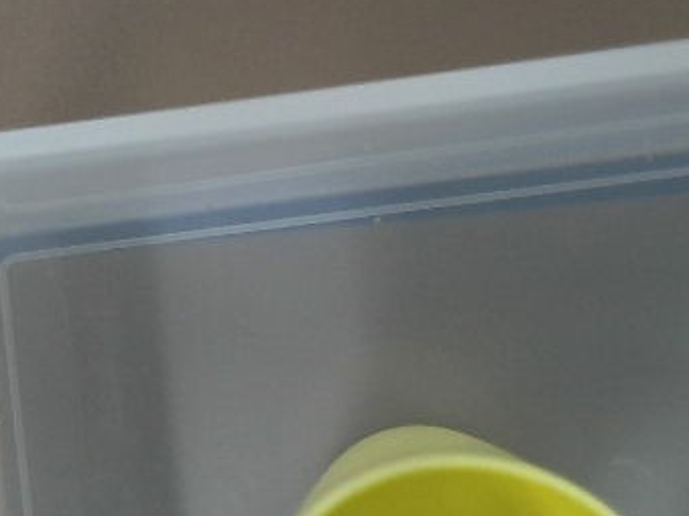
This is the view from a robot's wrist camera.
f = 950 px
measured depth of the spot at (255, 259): 24.2 cm
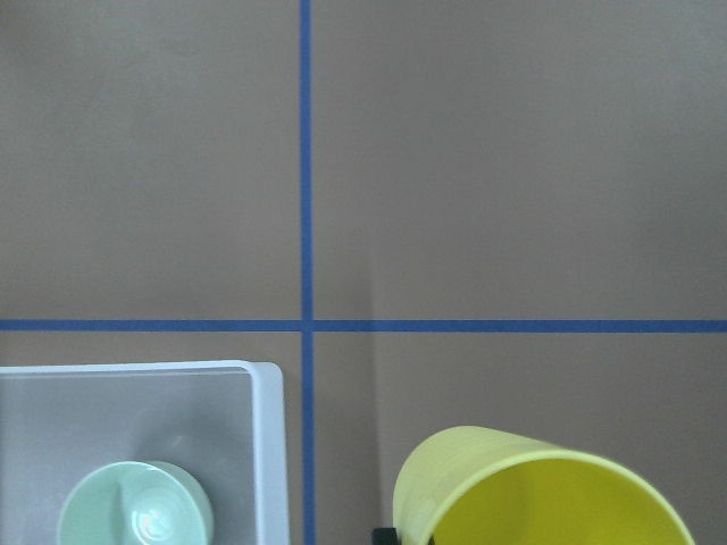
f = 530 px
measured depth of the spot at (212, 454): 43.0 cm
